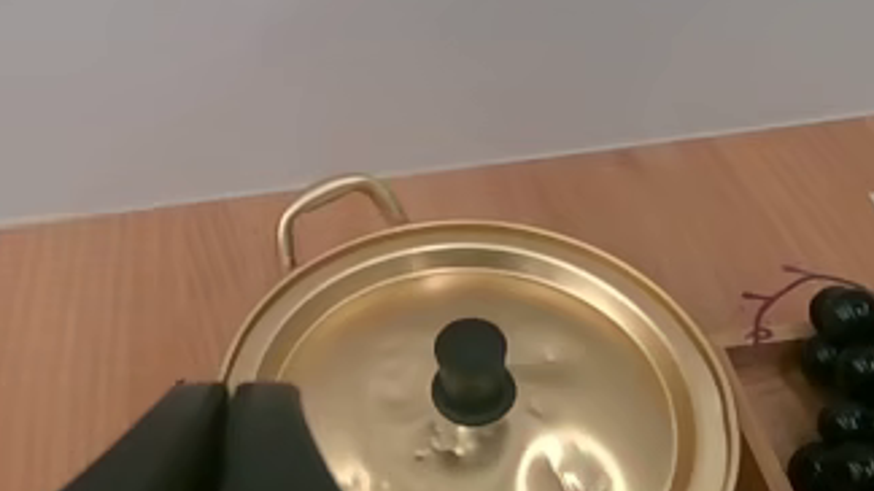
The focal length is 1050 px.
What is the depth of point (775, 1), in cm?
50.3
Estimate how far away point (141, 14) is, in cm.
46.7
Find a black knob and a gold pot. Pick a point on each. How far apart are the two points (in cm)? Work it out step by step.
Black knob: pixel (470, 365), depth ≈ 32.5 cm
Gold pot: pixel (489, 427), depth ≈ 33.3 cm
Difference in the image plane ≈ 2.2 cm
Depth difference = 33.3 - 32.5 = 0.8 cm
Total distance = √(difference in the image plane² + depth difference²) = √(2.2² + 0.8²) = 2.3 cm
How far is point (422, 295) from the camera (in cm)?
38.6
